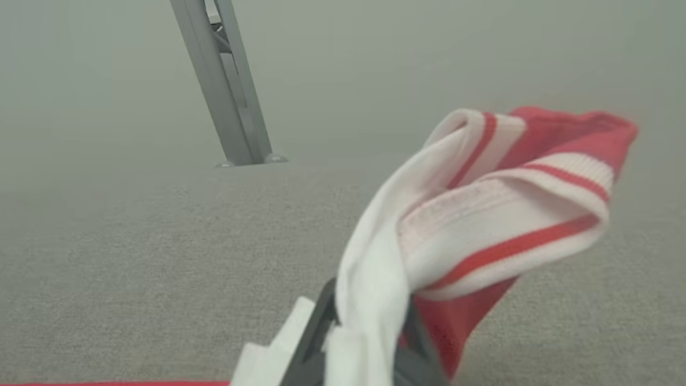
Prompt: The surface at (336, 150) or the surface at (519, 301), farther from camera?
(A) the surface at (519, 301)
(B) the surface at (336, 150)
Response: B

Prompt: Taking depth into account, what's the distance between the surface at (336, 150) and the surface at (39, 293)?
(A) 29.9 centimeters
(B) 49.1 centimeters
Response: B

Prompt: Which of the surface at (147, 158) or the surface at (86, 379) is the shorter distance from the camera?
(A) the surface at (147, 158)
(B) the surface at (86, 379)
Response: B

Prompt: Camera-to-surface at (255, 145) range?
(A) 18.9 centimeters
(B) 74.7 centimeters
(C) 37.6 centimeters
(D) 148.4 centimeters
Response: B

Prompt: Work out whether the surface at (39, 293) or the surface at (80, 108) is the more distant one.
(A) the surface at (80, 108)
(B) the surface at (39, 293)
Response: A

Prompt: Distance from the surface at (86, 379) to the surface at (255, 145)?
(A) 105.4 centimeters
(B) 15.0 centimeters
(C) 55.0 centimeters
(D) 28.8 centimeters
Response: C

